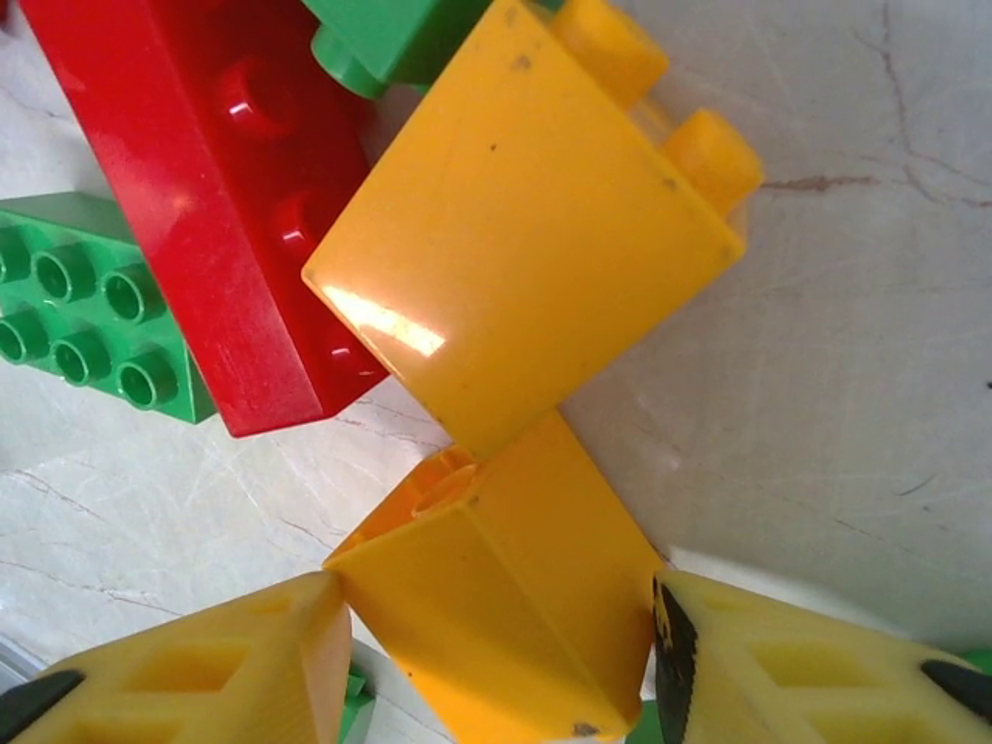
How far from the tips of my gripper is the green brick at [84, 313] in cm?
8.9
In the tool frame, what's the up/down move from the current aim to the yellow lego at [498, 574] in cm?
1.6 up
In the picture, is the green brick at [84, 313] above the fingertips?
yes
